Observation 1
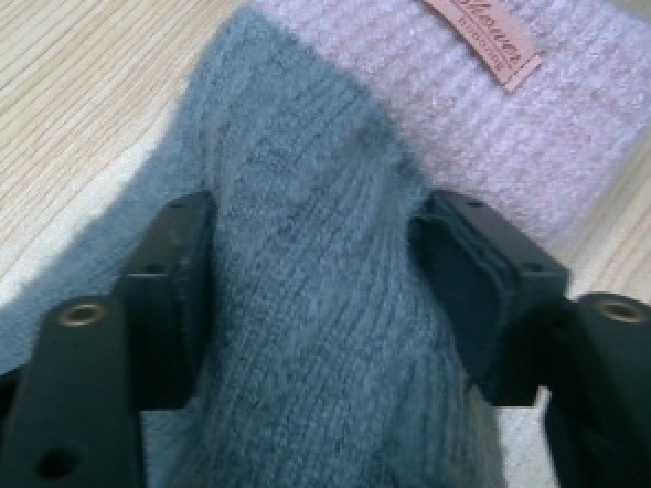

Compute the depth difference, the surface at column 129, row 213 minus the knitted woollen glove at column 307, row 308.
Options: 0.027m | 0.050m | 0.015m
0.027m
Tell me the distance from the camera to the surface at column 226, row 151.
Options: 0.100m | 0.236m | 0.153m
0.100m
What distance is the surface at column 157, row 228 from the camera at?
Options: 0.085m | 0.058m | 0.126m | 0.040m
0.085m
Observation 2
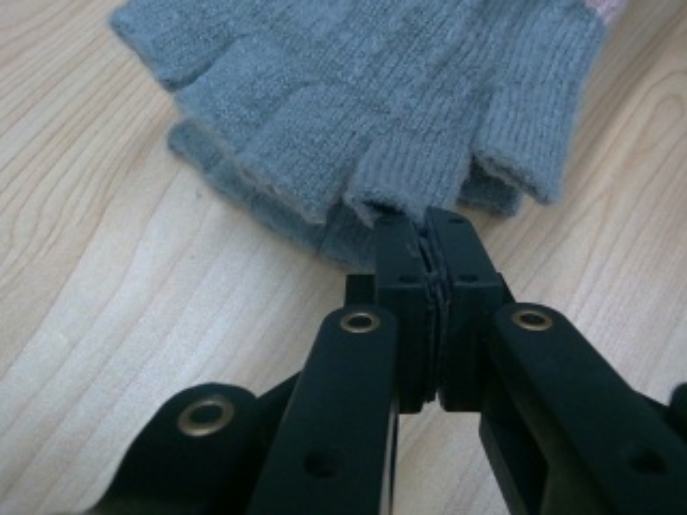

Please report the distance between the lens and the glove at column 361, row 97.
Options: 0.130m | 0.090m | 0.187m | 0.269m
0.130m
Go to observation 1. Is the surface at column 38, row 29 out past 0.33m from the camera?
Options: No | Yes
No
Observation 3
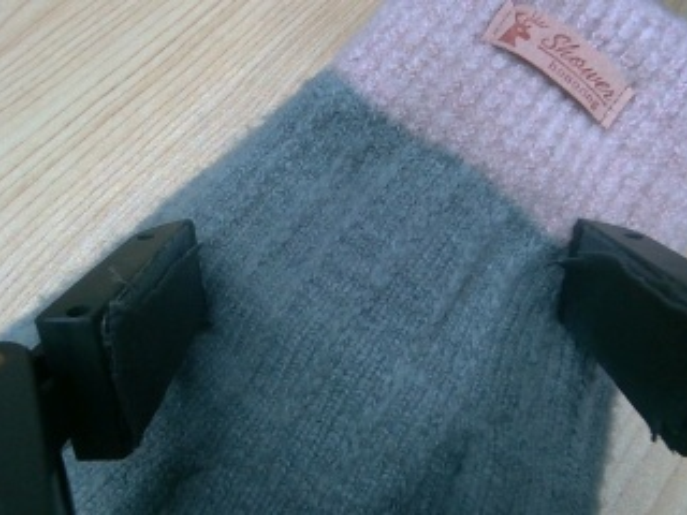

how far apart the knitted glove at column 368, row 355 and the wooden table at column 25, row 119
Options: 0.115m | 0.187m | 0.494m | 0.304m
0.115m
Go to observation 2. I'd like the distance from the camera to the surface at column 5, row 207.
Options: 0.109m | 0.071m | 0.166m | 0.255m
0.166m
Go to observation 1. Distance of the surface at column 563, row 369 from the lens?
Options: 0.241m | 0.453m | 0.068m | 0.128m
0.068m
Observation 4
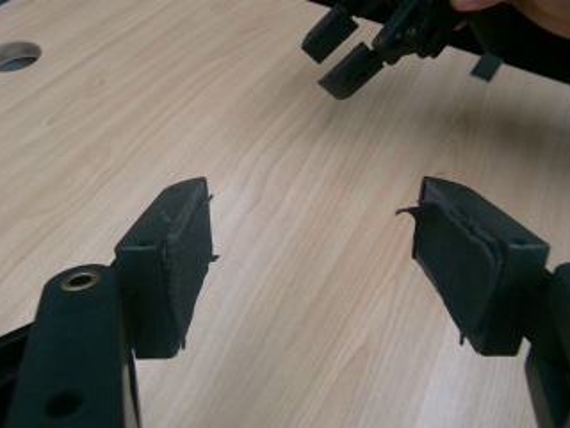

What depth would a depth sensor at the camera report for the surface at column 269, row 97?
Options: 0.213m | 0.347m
0.347m
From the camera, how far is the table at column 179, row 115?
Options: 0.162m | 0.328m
0.328m
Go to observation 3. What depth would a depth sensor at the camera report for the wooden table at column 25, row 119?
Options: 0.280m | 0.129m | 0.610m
0.129m
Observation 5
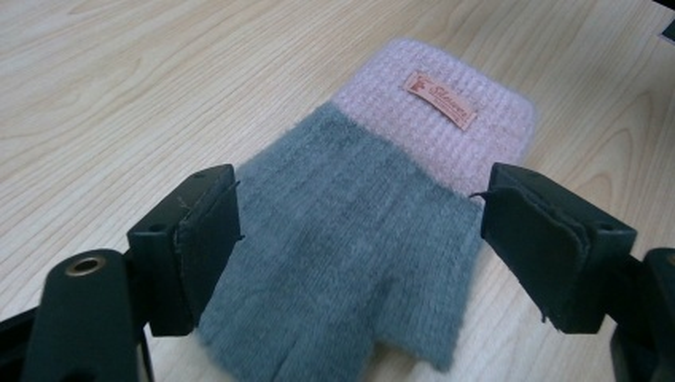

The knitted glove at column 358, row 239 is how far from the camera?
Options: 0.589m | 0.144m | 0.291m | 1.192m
0.144m
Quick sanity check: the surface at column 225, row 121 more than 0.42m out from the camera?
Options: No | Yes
No
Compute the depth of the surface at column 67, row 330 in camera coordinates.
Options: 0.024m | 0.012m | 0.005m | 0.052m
0.052m
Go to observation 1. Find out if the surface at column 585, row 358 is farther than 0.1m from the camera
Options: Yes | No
No
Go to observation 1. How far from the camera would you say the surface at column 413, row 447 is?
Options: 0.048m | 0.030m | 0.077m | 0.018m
0.077m
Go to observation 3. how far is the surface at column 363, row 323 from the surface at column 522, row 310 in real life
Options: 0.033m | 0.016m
0.033m
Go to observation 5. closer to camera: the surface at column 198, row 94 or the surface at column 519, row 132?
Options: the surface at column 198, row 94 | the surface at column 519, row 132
the surface at column 519, row 132
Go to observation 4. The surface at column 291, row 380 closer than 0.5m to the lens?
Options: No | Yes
Yes
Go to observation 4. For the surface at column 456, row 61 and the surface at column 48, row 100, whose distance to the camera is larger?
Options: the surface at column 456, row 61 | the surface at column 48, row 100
the surface at column 456, row 61
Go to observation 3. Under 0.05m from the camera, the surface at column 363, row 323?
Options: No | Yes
No
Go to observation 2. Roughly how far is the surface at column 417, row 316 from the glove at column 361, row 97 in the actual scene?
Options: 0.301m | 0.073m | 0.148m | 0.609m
0.073m
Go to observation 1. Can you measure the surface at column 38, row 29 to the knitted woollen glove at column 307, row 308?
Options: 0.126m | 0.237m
0.126m
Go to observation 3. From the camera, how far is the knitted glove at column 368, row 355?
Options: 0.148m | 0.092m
0.092m
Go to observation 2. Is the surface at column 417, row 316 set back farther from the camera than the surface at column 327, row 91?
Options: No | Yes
No
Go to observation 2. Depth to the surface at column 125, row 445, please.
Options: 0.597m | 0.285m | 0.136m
0.136m
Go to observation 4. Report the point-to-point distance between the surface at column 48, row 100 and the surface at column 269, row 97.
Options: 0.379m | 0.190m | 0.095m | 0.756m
0.190m
